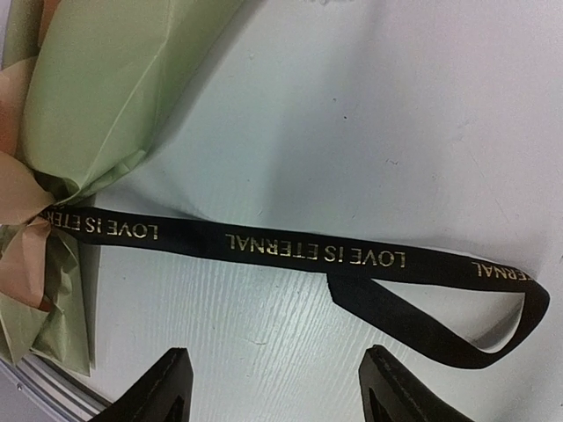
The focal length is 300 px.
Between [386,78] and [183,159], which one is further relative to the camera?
[183,159]

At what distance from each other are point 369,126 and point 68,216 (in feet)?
0.670

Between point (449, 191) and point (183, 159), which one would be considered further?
point (183, 159)

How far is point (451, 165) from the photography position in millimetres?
167

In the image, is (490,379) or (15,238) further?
(490,379)

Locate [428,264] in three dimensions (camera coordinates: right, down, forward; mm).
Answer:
(95, 32, 169)

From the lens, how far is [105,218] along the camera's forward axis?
17.5cm

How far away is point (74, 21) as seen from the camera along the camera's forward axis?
5.38 inches

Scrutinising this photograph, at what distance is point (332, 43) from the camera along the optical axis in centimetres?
17.4

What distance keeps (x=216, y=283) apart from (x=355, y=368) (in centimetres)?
11.6

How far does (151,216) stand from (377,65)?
0.176 meters

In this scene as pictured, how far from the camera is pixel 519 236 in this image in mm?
160

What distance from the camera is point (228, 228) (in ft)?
0.645

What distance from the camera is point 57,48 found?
14.2 cm

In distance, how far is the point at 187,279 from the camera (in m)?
0.207

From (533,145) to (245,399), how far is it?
11.23 inches

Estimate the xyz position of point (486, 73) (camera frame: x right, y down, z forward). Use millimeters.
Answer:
(143, -93, 155)

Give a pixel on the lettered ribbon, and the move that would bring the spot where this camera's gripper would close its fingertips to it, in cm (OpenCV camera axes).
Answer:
(312, 249), offset (2.1, -2.8, 9.1)
